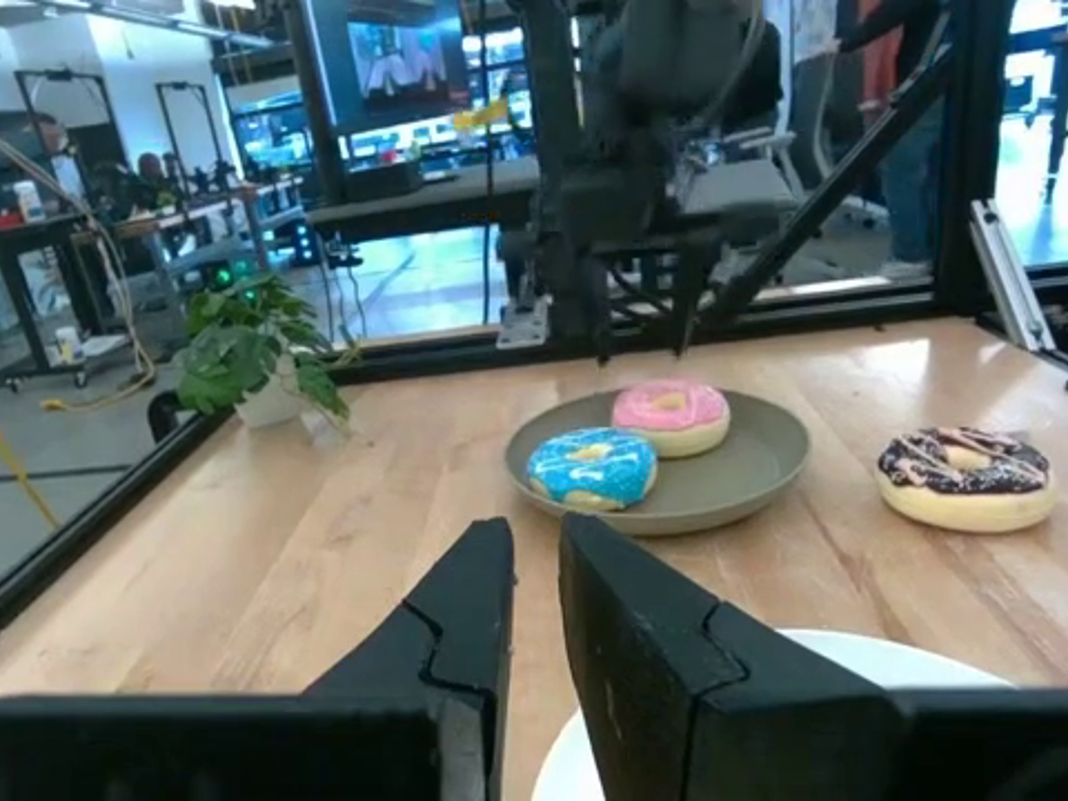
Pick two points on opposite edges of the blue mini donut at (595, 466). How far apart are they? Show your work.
Real size ≈ 7.8 cm
Edge pixels: (528, 469), (655, 469)
Apparent size = 655 − 528 = 127 px
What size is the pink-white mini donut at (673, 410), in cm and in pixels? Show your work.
Real size ≈ 7.7 cm
Edge pixels: (612, 418), (728, 418)
Apparent size = 728 − 612 = 116 px
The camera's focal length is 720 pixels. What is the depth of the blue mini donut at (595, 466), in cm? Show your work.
Distance from the camera = focal length × real size ÷ apparent size = 720 × 7.8 ÷ 127 = 44.2 cm
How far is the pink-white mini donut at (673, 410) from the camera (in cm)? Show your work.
Distance from the camera = focal length × real size ÷ apparent size = 720 × 7.7 ÷ 116 = 47.8 cm
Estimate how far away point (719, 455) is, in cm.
48.2
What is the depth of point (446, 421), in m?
0.638
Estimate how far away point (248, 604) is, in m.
0.421
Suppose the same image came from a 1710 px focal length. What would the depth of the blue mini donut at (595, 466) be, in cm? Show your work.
Distance from the camera = focal length × real size ÷ apparent size = 1710 × 7.8 ÷ 127 = 105.0 cm
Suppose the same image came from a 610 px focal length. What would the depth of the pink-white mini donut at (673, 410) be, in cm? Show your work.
Distance from the camera = focal length × real size ÷ apparent size = 610 × 7.7 ÷ 116 = 40.5 cm
